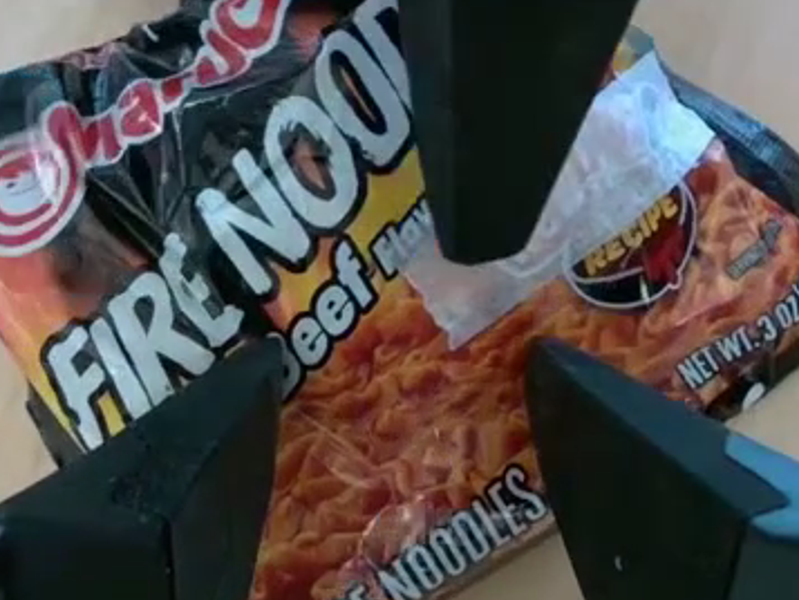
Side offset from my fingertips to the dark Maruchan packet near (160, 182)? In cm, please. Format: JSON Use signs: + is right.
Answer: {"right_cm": -3.7}
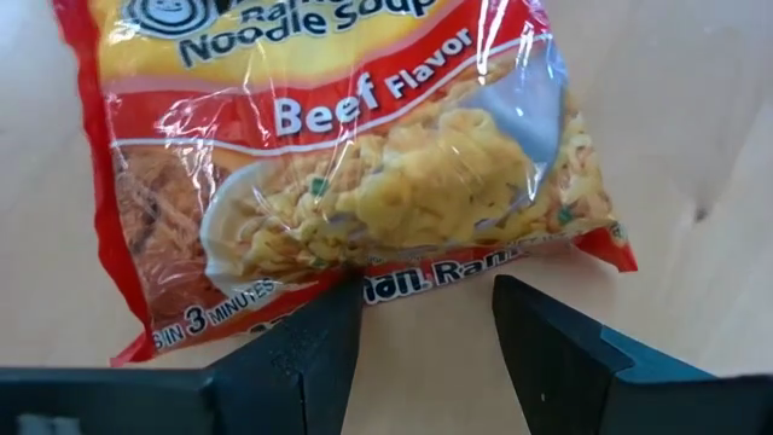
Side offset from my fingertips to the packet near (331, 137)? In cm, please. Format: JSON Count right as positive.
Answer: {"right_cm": -2.4}
